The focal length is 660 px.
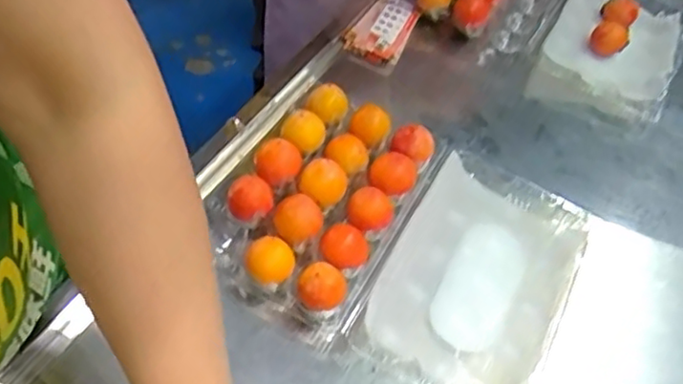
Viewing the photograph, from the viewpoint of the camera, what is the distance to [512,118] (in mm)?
701

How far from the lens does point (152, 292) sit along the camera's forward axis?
1.013 ft

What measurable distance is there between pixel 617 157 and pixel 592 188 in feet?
0.206

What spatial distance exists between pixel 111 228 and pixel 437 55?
0.563m

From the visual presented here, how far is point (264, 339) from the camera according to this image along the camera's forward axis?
0.509 m

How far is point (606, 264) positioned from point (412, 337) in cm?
20.1

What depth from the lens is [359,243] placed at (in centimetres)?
52.9

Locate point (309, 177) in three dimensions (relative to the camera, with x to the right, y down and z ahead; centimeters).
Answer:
(-2.8, -1.3, 55.8)

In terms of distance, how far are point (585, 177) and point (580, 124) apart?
9.3 centimetres

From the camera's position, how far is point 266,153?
1.875 ft

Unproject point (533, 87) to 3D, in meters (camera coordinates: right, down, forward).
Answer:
(0.217, -0.118, 0.753)

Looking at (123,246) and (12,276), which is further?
(12,276)

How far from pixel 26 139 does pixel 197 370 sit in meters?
0.135

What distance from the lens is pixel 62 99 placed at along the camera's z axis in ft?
0.928

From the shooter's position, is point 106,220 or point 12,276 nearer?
point 106,220

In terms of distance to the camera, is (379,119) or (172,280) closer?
(172,280)

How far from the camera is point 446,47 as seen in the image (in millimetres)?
781

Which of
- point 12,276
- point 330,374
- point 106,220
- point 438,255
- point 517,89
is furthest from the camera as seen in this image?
point 517,89

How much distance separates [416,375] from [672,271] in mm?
270

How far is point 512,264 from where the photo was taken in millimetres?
577

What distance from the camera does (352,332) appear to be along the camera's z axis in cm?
49.9

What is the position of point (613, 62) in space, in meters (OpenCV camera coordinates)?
(0.309, -0.147, 0.760)

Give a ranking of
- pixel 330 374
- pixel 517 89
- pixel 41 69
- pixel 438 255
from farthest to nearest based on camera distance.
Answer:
pixel 517 89, pixel 438 255, pixel 330 374, pixel 41 69
